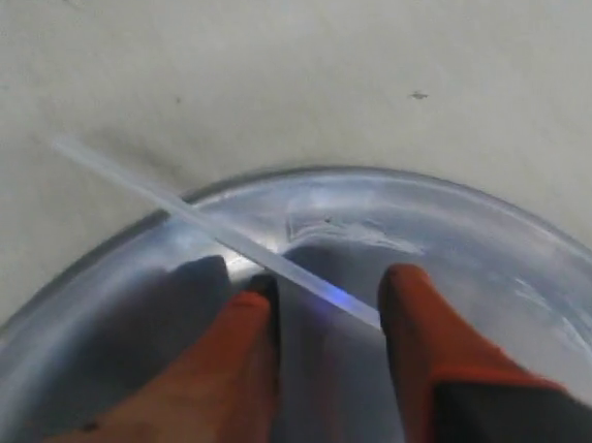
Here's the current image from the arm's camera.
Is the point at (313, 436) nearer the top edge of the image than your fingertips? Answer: No.
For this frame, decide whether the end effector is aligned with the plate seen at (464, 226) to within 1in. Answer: No
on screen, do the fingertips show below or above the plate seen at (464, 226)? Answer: The fingertips appear below the plate seen at (464, 226) in the frame.
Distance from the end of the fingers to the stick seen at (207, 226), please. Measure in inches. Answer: Looks like 2.3in.
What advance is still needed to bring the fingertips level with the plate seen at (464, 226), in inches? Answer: About 2.3in, forward only.
